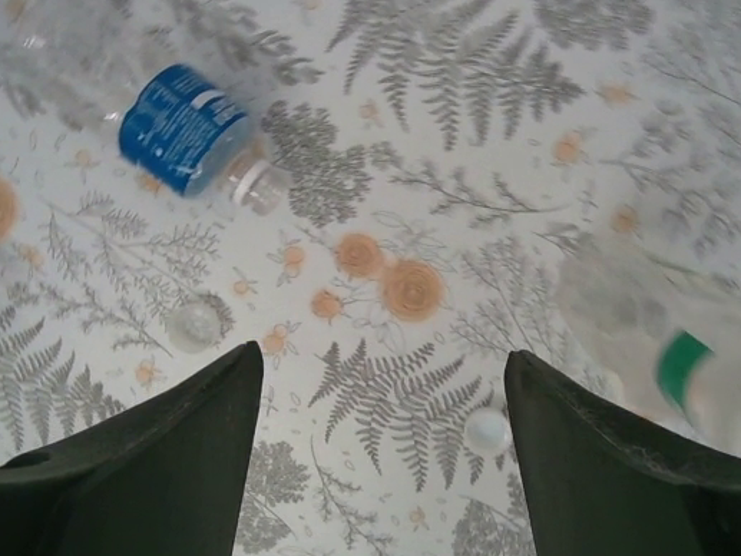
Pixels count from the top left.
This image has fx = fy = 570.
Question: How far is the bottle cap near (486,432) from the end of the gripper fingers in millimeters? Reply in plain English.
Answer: The gap from the gripper tips to the bottle cap near (486,432) is around 253 millimetres.

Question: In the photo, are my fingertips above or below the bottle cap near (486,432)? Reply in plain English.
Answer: In the photo, the fingertips are above the bottle cap near (486,432).

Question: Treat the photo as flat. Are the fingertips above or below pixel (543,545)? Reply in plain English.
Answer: In the photo, the fingertips are above pixel (543,545).

